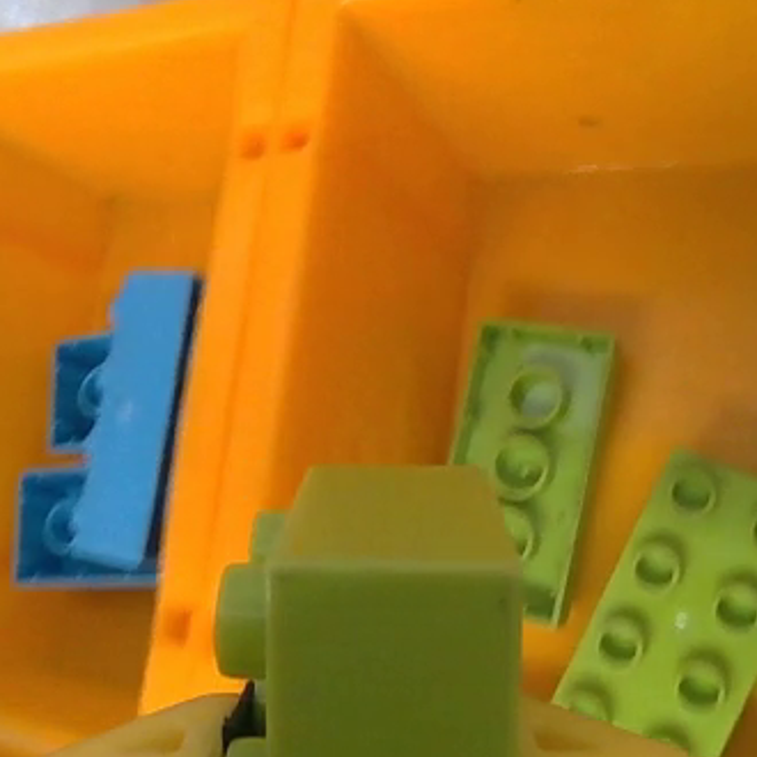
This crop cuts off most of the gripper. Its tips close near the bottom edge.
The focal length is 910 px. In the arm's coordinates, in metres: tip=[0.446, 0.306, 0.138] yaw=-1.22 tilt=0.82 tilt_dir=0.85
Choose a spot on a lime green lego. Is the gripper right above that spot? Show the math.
Lime green lego: at (528, 430)
Going straight down, the gripper lands at: (587, 687)
Offset right in the image: about -0.012 m
Offset up in the image: about 0.055 m
Image right, in the arm's axes = (cos(yaw), sin(yaw)) = (cos(-1.22), sin(-1.22)) = (0.344, -0.939)
Image up, in the arm's axes = (-sin(yaw), cos(yaw)) = (0.939, 0.344)
Move = offset right * image right + offset up * image up = -0.012 * (0.344, -0.939) + 0.055 * (0.939, 0.344) = (0.048, 0.030) m
New position = tip + move = (0.446, 0.306) + (0.048, 0.030) = (0.494, 0.336) m
Length of the move = sqrt(0.048^2 + 0.030^2) = 0.057 m
Lined up (within 0.02 m)? 0.057 >= 0.02, so no
